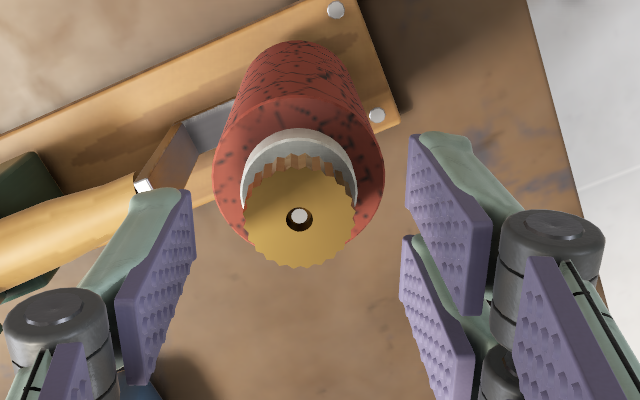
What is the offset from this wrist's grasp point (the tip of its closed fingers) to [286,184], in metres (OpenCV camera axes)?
(-0.004, -0.016, 0.014)

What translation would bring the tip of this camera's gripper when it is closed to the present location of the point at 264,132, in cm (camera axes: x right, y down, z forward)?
(-1.1, -3.1, 3.6)

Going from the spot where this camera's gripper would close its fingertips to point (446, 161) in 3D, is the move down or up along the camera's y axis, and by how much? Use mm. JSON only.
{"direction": "up", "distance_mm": 20}

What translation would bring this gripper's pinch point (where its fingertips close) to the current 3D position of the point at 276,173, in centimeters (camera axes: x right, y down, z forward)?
(-0.6, -1.8, 1.3)

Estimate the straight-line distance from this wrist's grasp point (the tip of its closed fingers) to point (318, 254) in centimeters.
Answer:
2.3

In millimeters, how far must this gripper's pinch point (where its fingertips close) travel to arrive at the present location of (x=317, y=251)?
22

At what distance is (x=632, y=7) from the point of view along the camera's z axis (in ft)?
3.617

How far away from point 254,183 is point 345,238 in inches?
1.05

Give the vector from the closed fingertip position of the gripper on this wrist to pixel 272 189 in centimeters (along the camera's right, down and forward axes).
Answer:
(-0.7, -1.5, 1.5)

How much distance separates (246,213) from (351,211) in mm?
26

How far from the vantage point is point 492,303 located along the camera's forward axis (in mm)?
98

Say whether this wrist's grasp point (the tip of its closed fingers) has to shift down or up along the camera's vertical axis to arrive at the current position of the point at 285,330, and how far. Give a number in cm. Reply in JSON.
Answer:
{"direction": "down", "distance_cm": 6.4}

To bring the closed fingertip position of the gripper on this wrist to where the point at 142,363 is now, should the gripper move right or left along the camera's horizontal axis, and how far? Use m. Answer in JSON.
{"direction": "left", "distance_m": 0.026}

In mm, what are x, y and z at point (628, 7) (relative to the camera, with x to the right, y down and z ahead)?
(568, -355, 1102)

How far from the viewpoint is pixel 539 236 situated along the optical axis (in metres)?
0.088

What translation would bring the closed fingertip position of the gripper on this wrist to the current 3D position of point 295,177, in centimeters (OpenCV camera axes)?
(-0.2, -1.8, 1.4)

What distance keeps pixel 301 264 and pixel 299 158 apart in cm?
2.7

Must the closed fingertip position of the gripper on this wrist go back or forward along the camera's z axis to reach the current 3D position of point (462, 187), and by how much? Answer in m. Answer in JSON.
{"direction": "back", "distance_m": 0.023}

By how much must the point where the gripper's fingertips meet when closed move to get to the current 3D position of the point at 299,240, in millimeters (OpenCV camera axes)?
(-1, -2, 21)

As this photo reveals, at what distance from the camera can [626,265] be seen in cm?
132.2
